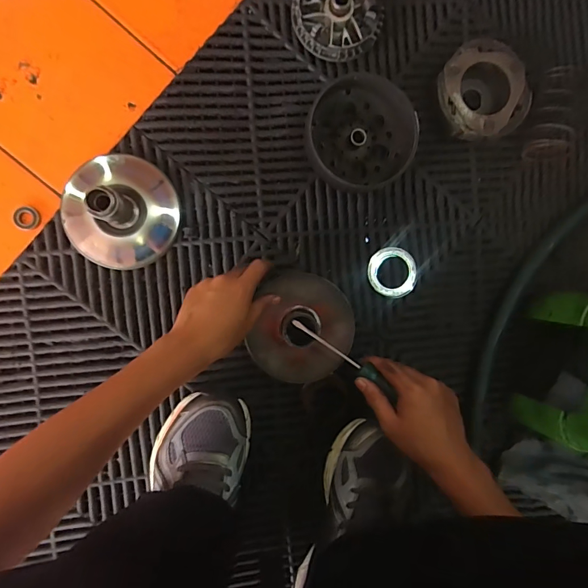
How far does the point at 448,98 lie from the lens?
1.559ft

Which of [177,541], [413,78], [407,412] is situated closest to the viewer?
[407,412]

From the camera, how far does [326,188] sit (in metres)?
0.496

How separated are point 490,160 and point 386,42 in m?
0.200

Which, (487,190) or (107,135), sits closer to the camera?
(107,135)

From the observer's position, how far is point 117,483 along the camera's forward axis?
485mm

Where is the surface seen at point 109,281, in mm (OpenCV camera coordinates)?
(-224, -15, 471)

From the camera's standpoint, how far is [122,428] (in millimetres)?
348

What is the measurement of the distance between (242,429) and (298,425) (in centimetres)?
8.2

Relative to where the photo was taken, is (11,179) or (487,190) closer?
(11,179)

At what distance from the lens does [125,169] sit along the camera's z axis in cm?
45.5

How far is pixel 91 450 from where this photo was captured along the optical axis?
0.333 metres

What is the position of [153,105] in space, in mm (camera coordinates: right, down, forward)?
(-167, -225, 464)

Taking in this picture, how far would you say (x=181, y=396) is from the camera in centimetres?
48.6

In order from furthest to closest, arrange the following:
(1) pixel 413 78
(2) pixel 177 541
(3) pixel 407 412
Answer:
1. (1) pixel 413 78
2. (2) pixel 177 541
3. (3) pixel 407 412

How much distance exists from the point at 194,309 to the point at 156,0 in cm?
36.8

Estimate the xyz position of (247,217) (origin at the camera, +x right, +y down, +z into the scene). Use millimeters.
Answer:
(-58, -96, 486)

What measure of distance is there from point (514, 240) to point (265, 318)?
34.7cm

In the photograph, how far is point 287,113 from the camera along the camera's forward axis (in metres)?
0.488

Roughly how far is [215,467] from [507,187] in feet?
1.662

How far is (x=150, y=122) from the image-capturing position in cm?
46.5

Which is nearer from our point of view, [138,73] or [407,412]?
[407,412]

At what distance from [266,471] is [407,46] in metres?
0.573
